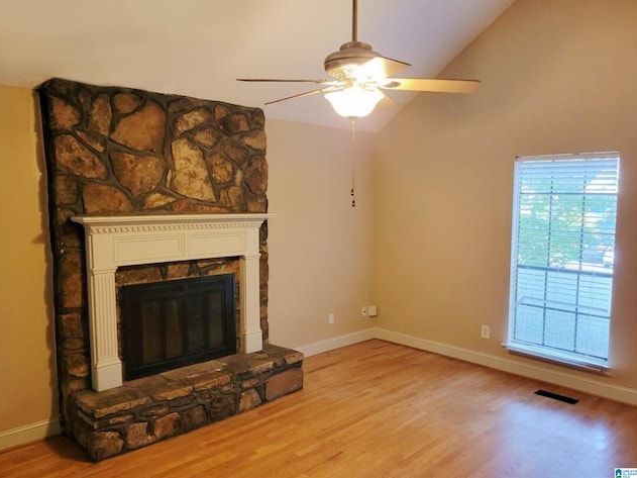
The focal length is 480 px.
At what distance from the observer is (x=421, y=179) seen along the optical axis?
16.8 feet

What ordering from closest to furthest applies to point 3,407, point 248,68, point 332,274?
1. point 3,407
2. point 248,68
3. point 332,274

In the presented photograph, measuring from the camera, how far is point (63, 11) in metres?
2.66

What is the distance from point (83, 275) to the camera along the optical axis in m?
3.29

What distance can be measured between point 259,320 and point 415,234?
6.49ft

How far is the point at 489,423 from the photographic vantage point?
11.4ft

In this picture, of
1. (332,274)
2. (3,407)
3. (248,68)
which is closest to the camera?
(3,407)

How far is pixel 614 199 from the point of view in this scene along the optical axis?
12.5ft

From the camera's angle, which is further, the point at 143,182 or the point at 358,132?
the point at 358,132

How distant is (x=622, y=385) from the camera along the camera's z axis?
151 inches

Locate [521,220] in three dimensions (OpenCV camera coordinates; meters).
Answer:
(1.85, -0.17, 4.40)

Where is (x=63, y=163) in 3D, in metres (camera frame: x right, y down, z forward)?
(-1.68, -0.50, 3.16)

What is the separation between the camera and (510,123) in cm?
437

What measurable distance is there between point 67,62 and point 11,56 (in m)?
0.30

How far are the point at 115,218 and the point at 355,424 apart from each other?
2.21 metres

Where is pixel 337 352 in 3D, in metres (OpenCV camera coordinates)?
(0.20, 1.20, 5.12)

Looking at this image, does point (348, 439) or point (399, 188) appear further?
point (399, 188)

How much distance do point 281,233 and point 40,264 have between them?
2091 mm

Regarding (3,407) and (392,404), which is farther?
(392,404)

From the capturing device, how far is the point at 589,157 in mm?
3911

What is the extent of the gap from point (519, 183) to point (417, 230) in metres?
1.19

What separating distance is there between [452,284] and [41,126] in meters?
3.84

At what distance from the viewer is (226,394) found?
11.7 feet
